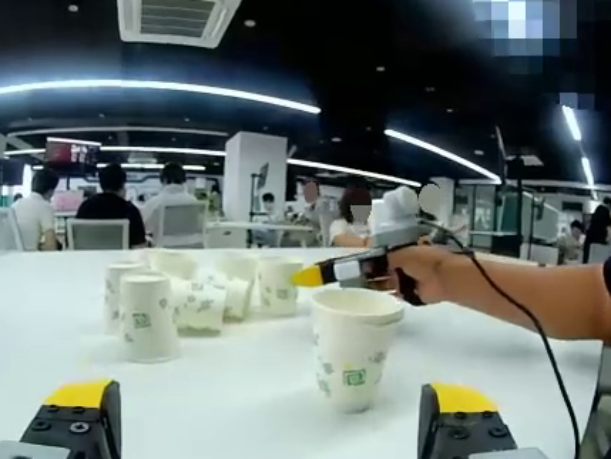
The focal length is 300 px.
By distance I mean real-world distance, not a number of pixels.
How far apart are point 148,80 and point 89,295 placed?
3768mm

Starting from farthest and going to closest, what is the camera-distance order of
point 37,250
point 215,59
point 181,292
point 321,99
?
point 321,99 > point 215,59 > point 37,250 > point 181,292

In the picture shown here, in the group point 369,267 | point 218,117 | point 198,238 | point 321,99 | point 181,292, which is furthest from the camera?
point 218,117

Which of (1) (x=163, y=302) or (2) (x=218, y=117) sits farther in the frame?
(2) (x=218, y=117)

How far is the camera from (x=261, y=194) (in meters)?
4.696

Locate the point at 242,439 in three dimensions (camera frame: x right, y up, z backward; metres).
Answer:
(-0.039, -0.139, -0.163)

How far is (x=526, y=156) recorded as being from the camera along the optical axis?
4.471 metres

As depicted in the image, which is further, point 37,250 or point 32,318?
point 37,250

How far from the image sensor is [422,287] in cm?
36.6

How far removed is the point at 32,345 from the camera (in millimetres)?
212

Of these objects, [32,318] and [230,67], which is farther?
[230,67]

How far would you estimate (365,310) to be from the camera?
244mm

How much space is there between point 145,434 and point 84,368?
0.118 meters

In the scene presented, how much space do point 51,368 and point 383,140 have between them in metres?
5.608

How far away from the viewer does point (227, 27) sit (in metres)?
2.320

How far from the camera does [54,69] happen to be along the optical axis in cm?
228.9

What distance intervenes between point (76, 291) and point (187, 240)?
209.4cm

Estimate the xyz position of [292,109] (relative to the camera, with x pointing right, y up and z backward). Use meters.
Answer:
(-0.172, 1.897, -4.501)

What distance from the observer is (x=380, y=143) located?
525.2 cm

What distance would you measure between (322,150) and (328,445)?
538.4 centimetres

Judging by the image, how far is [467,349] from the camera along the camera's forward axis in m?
0.317

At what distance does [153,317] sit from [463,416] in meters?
0.266

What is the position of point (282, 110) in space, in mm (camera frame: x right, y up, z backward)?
(-334, 1908, -4575)
